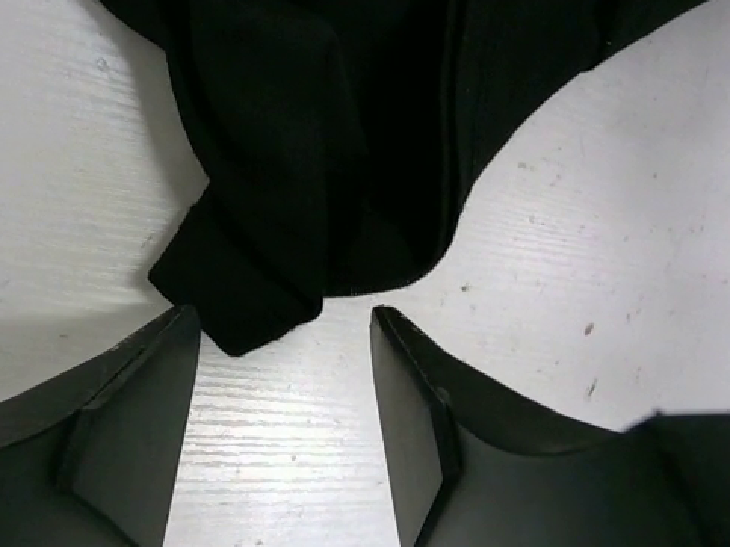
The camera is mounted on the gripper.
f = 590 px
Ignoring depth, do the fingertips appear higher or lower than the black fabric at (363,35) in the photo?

lower

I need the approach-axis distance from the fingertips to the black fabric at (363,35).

68 mm

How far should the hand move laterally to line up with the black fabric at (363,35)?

right 22 mm

